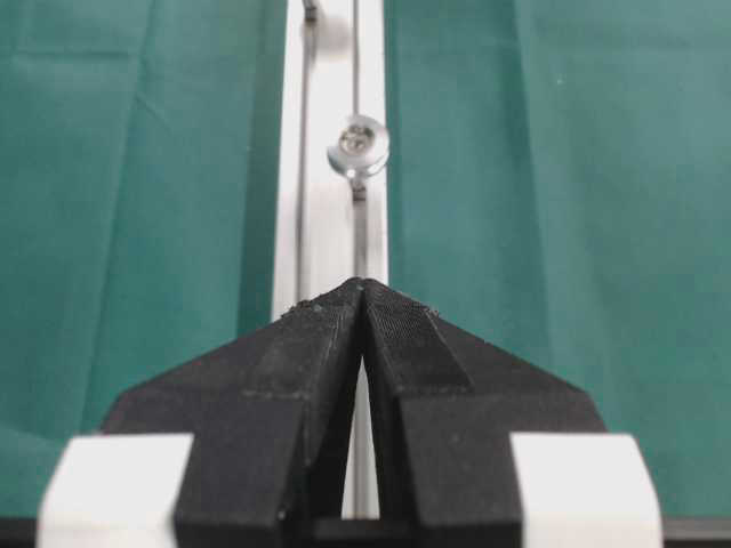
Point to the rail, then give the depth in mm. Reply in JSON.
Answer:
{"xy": [332, 218], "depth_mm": 410}

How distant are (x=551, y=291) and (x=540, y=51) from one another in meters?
0.175

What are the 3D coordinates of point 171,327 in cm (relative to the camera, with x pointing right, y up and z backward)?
(-9.7, -3.1, -39.1)

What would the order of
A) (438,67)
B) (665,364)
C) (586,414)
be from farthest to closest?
(438,67)
(665,364)
(586,414)

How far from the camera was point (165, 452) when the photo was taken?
56 millimetres

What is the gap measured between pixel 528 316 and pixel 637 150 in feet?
0.447

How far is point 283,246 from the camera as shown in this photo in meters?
0.404

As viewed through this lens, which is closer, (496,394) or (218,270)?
(496,394)

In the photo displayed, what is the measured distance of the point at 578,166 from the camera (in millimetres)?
436

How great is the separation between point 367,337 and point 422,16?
16.80 inches

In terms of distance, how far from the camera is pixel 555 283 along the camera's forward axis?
15.69 inches

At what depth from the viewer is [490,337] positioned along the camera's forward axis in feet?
1.257

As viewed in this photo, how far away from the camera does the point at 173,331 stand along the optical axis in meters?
0.390

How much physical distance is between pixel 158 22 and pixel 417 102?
187 mm

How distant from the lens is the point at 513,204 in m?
0.422

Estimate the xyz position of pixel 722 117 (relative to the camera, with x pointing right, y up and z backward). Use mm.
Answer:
(231, 95, -452)

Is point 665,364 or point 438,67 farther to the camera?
point 438,67

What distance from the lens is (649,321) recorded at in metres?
0.389
